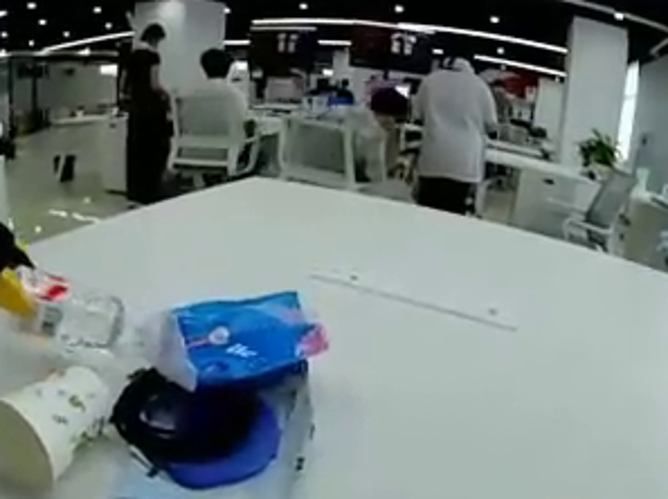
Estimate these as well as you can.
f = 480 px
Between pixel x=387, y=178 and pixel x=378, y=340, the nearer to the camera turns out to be pixel x=378, y=340.
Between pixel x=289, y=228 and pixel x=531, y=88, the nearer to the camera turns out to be pixel x=289, y=228.
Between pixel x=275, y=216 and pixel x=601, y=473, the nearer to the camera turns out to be pixel x=601, y=473.
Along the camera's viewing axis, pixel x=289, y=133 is 114.1 inches out.
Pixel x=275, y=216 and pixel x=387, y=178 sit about 76.0 inches from each other.
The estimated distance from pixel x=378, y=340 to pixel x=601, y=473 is 10.8 inches.
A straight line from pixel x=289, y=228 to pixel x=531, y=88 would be 230.5 inches long.
